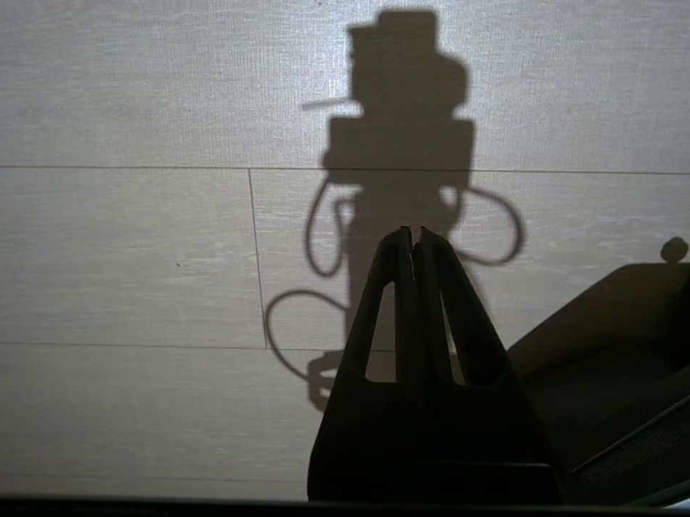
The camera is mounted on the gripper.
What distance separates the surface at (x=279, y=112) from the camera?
~0.419 meters.
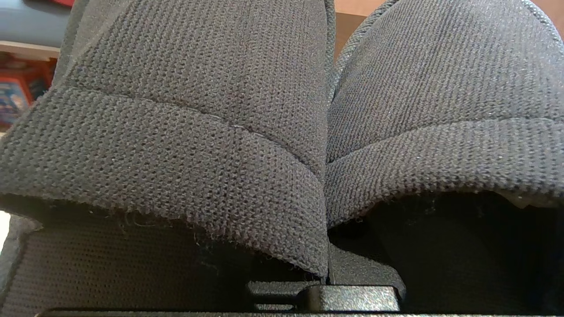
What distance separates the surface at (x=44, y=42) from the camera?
~0.722 meters.
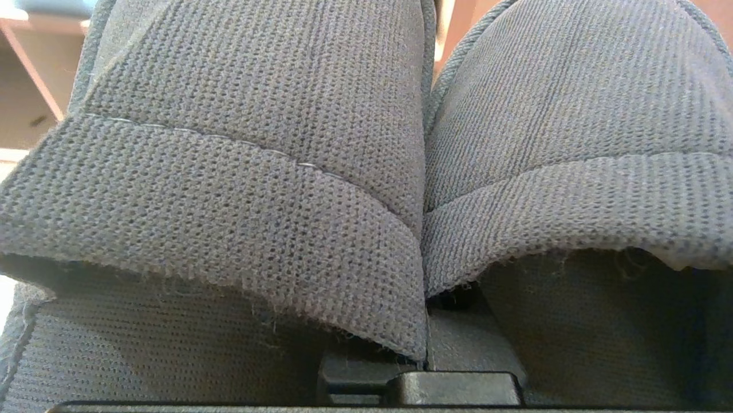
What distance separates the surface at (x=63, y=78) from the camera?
~0.734 meters.
